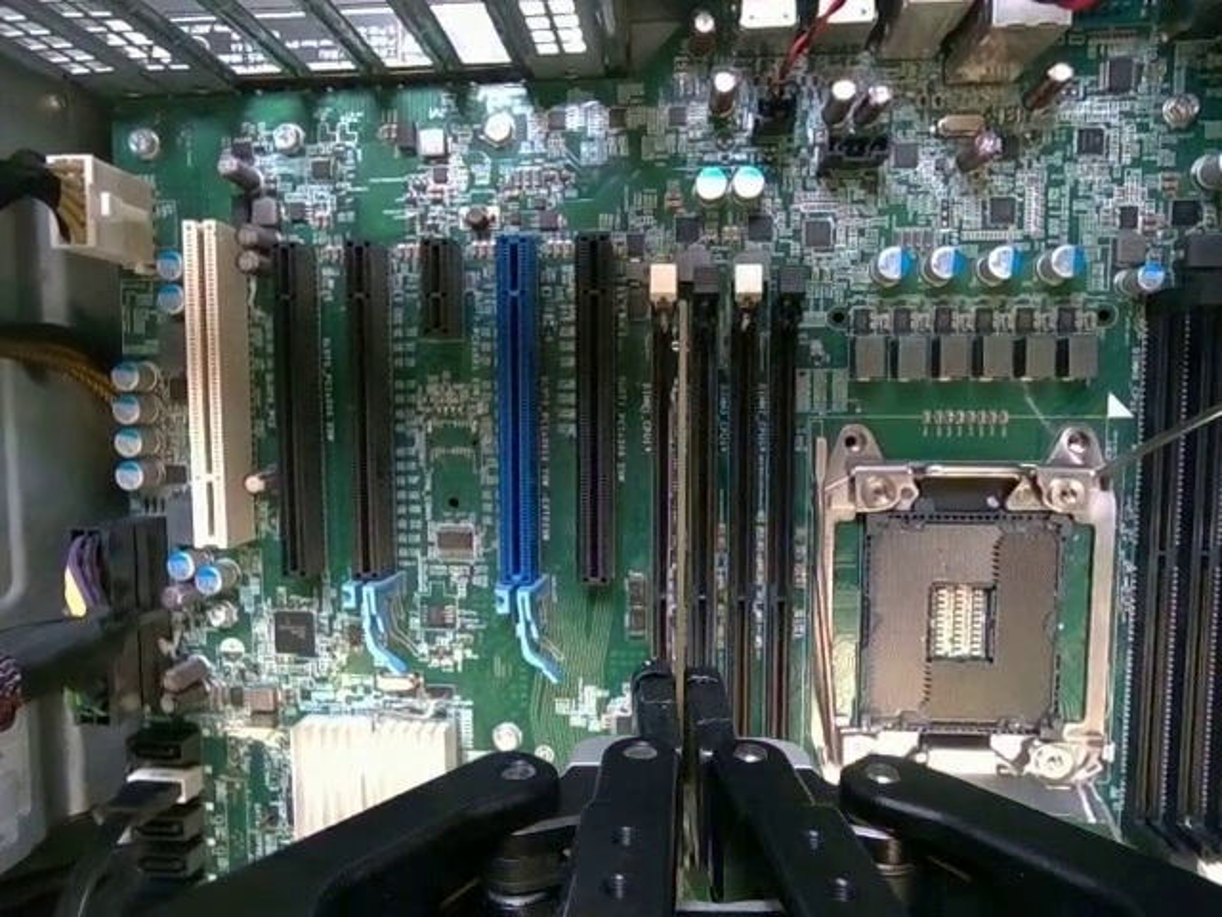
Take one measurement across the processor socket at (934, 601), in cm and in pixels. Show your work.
Real size: about 7.7 cm
Opposite edges: (813, 599), (1113, 605)
Size in the image = sqrt((1113 - 813)^2 + (605 - 599)^2) = 300 px
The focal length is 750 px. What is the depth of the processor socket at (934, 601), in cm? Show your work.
Depth = focal length * real size / size in the image = 750 * 7.7 / 300 = 19.2 cm
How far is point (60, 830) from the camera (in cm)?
21.0
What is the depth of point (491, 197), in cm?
20.0
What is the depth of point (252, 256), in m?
0.19
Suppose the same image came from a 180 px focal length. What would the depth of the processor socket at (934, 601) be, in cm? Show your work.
Depth = focal length * real size / size in the image = 180 * 7.7 / 300 = 4.6 cm
